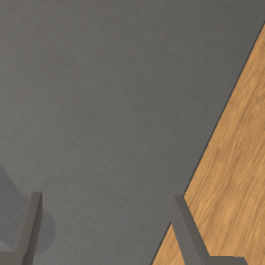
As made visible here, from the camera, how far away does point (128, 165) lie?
28.6cm

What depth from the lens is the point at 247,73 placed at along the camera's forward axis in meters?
1.259

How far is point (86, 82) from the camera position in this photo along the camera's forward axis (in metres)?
0.297

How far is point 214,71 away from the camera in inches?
12.74

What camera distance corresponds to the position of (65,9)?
0.312 meters

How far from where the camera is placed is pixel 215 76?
322 millimetres
